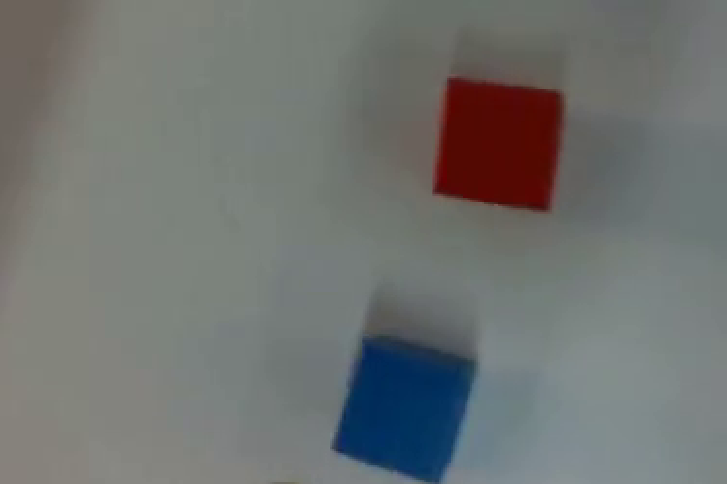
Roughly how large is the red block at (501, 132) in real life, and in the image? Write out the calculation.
Physical span ≈ 3.1 cm
Edges: (491, 203), (508, 86)
Apparent span = √((508 - 491)² + (203 - 86)²) = 118 px
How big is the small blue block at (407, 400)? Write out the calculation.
Physical span ≈ 3.3 cm
Edges: (388, 468), (422, 349)
Apparent span = √((422 - 388)² + (468 - 349)²) = 124 px
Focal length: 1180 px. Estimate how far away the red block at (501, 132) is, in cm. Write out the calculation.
Depth = focal length × physical span / apparent span = 1180 × 3.1 / 118 = 31.0 cm
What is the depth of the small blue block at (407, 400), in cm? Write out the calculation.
Depth = focal length × physical span / apparent span = 1180 × 3.3 / 124 = 31.4 cm
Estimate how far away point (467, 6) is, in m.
0.339
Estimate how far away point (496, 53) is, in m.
0.337
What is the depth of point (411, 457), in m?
0.312
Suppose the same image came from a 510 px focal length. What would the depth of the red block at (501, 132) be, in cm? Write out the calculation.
Depth = focal length × physical span / apparent span = 510 × 3.1 / 118 = 13.4 cm
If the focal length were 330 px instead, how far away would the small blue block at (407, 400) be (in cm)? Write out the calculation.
Depth = focal length × physical span / apparent span = 330 × 3.3 / 124 = 8.8 cm
